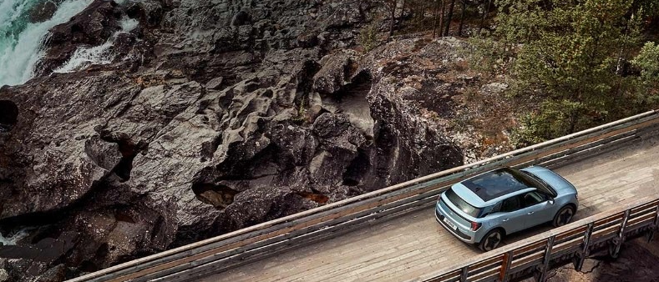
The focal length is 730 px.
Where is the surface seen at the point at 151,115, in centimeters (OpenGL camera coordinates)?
(-1067, 153, -4293)

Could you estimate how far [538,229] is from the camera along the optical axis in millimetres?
25599

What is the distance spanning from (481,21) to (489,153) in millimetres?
17774

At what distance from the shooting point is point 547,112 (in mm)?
31488

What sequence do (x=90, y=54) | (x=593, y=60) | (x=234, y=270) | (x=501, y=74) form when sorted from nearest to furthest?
(x=234, y=270), (x=593, y=60), (x=501, y=74), (x=90, y=54)

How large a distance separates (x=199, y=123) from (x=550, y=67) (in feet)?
63.9

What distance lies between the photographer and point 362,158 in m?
41.1

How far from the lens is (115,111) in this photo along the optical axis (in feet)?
143

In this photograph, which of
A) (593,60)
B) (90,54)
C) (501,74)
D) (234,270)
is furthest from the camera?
(90,54)

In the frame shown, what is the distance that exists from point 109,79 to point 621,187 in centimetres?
3154

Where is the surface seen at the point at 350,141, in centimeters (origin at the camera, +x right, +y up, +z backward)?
(111, -3, -4109)

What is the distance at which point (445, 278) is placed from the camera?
22385mm

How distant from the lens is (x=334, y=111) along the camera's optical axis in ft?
145

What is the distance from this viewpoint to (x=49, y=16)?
55.2 meters

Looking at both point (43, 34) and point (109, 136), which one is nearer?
point (109, 136)

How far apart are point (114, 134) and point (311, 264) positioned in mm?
22051

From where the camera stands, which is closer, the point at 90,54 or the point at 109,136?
the point at 109,136

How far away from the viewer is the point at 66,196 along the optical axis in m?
37.5

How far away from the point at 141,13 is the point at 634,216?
1629 inches

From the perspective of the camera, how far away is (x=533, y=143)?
32677mm

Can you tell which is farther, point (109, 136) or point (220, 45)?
point (220, 45)

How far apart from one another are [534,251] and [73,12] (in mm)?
43597

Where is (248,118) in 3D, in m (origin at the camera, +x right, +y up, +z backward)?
(-4.68, 1.26, -41.54)
